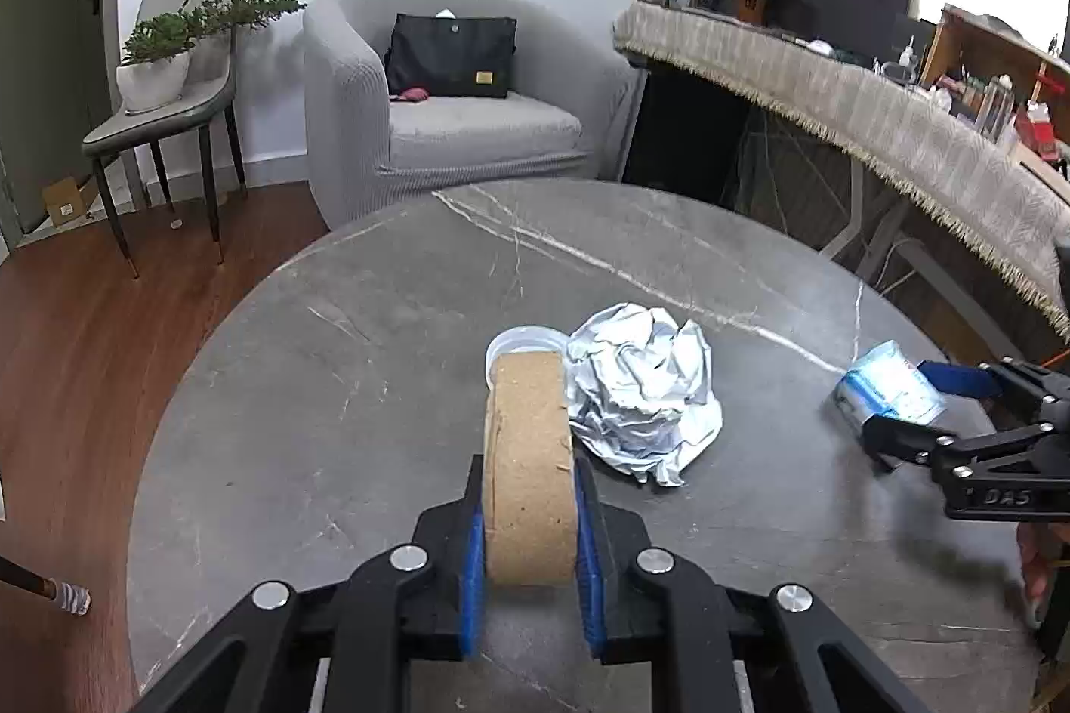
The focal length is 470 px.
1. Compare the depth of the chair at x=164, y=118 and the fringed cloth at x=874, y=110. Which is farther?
The chair
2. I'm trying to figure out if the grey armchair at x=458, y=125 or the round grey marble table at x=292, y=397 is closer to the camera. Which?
The round grey marble table
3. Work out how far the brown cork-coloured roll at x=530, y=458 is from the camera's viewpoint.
Roughly 10 centimetres
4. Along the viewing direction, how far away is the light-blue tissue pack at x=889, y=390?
Roughly 19 centimetres
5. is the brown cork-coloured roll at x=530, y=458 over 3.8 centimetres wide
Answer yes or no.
No
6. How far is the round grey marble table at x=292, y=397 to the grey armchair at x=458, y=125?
Roughly 85 centimetres
